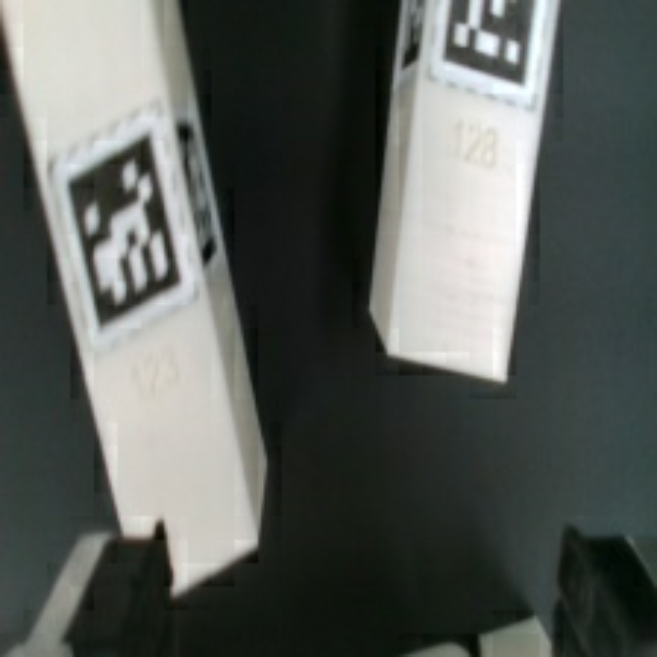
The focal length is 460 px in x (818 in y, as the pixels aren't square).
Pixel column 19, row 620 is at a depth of 0.145m.
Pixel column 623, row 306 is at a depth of 0.148m.
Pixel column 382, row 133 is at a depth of 0.136m.
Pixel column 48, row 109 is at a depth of 0.100m.
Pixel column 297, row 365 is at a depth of 0.142m.
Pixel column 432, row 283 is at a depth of 0.111m.
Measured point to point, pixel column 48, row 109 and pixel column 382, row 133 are 0.084m apart.
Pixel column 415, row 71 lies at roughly 0.109m from the camera.
